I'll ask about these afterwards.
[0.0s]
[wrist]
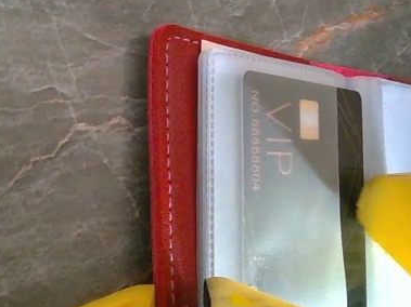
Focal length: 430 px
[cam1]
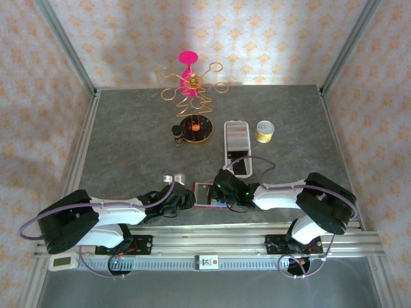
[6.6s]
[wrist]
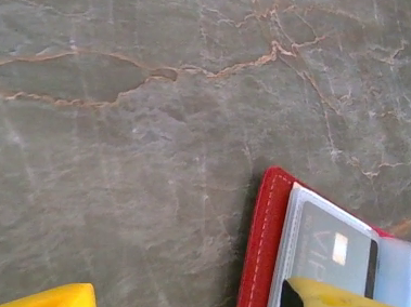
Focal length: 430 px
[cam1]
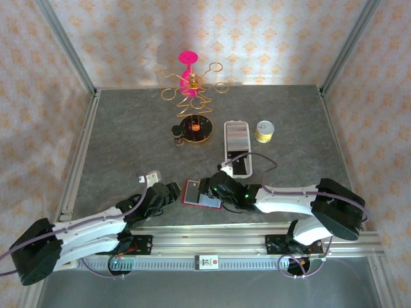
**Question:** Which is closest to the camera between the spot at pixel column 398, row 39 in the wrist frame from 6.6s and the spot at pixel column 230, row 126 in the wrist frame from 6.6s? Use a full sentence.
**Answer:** It looks like the spot at pixel column 230, row 126 in the wrist frame from 6.6s is nearer.

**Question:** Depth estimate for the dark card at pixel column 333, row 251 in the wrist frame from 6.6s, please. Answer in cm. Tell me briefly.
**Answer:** Somewhere near 16.2 centimeters.

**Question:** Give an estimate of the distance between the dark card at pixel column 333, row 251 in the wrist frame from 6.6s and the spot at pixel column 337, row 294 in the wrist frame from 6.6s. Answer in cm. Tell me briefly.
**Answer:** 8.4 centimeters

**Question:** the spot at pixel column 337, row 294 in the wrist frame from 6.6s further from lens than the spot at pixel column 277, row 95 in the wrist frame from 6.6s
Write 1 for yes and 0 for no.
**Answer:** 0

